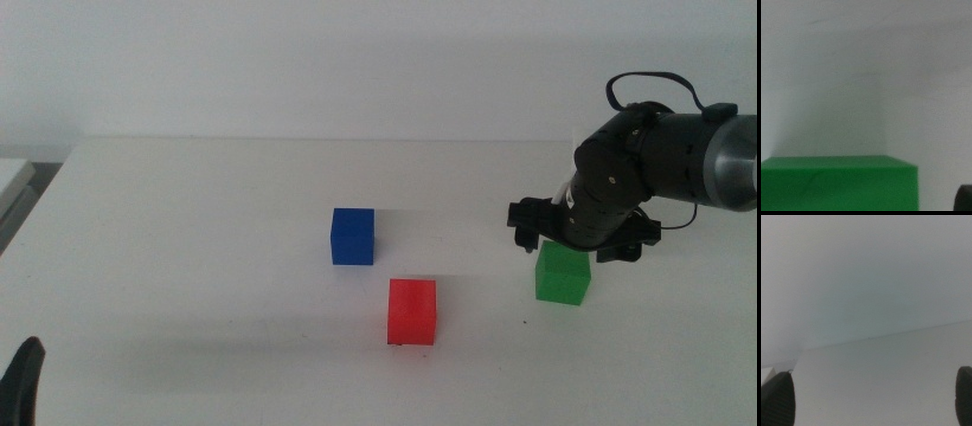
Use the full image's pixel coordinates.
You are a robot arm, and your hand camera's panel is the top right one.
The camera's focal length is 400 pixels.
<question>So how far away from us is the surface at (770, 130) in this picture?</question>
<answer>It's about 15.9 centimeters away.</answer>
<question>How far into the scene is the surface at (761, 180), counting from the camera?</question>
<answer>It's about 11.2 centimeters away.</answer>
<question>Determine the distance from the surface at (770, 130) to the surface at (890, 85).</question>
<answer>About 5.2 centimeters.</answer>
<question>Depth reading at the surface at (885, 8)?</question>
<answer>17.4 centimeters.</answer>
